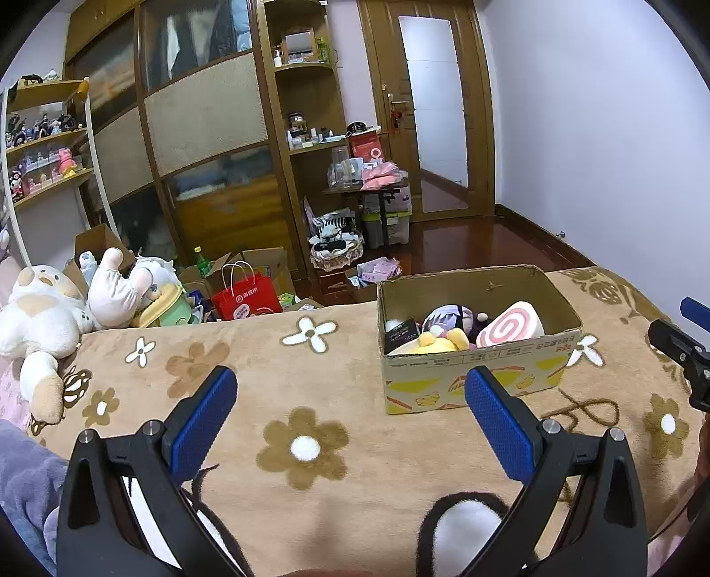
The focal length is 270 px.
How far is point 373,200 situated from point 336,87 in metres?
0.69

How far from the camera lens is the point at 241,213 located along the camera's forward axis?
132.7 cm

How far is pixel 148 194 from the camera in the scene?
3.819 feet

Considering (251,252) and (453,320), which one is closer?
(453,320)

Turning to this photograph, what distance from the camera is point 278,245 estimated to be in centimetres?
141.1

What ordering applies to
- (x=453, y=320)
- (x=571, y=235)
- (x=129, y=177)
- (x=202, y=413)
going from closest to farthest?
(x=202, y=413) → (x=453, y=320) → (x=129, y=177) → (x=571, y=235)

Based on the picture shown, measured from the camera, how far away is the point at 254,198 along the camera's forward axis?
1.29 metres

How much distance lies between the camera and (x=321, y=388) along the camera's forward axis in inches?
14.19

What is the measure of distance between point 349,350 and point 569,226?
1.59m

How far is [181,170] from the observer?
1.09 m

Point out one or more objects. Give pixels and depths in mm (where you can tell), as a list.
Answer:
- flowered blanket [249, 355]: 433 mm
- pink swirl plush [510, 326]: 259 mm
- white-and-tan plush [36, 315]
- yellow plush [437, 342]: 280 mm
- white plush [113, 289]
- purple plush [446, 318]: 339 mm

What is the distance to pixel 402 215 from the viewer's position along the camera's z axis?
1.56 metres

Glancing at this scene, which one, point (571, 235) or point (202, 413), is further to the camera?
point (571, 235)

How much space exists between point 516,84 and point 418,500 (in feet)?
7.06

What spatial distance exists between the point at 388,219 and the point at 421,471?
4.764ft

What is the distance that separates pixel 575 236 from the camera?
1174 mm

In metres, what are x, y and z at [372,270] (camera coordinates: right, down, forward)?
(0.100, -0.089, 1.259)

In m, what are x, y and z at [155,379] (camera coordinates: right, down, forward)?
(-0.365, 0.167, 0.395)
